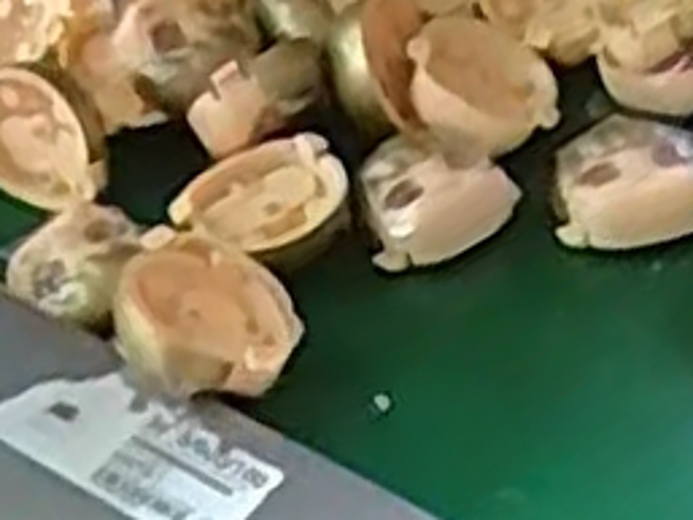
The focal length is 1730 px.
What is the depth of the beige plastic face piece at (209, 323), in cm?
47.4
